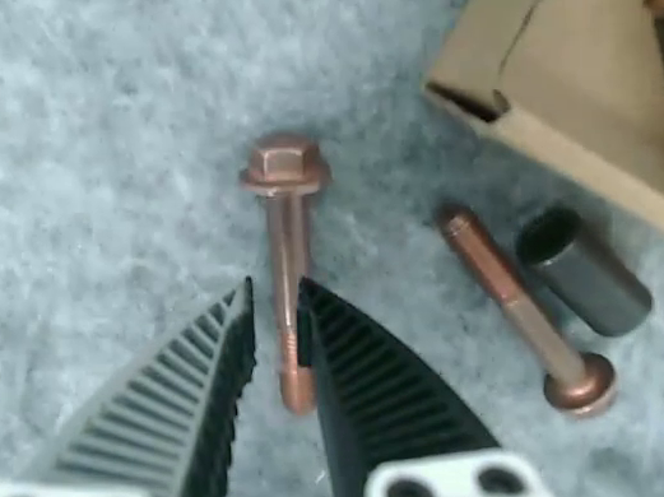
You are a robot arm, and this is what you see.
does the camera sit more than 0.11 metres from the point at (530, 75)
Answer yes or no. yes
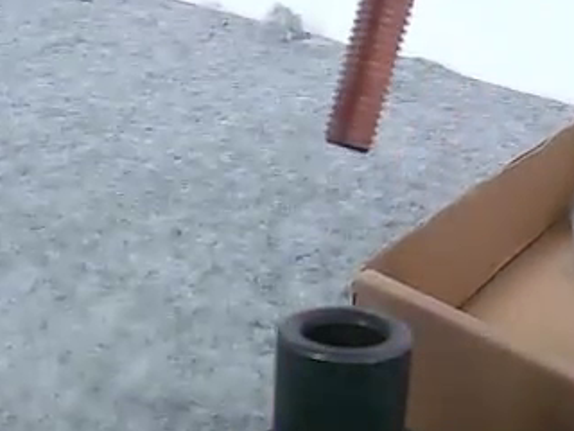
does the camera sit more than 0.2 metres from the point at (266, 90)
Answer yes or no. yes
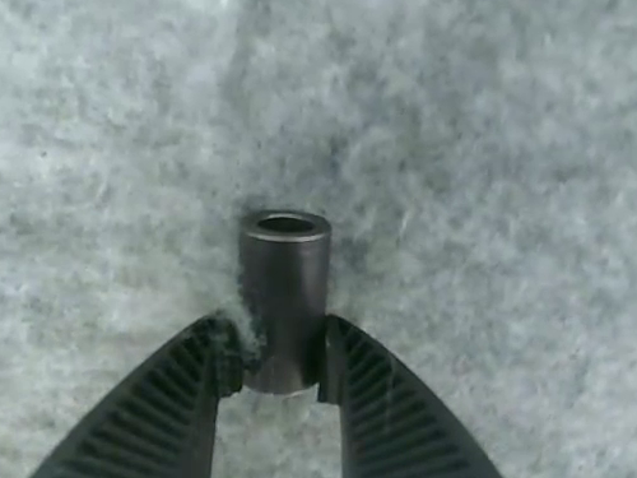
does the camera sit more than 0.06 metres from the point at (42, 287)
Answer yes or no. yes
